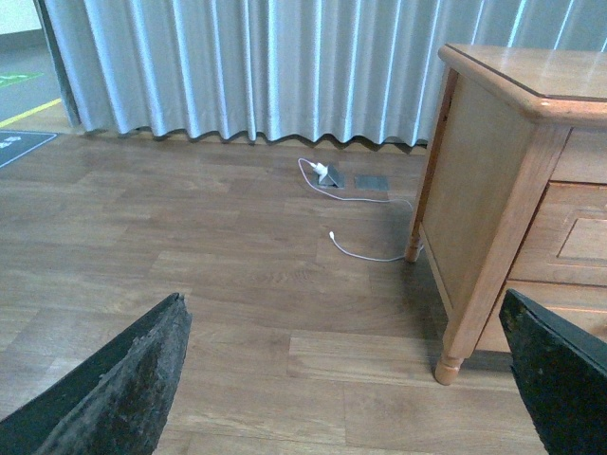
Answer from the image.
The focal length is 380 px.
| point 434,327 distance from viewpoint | 817 mm |
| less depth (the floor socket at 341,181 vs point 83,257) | point 83,257 |
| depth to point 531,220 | 470 mm |
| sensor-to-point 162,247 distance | 1015 mm |
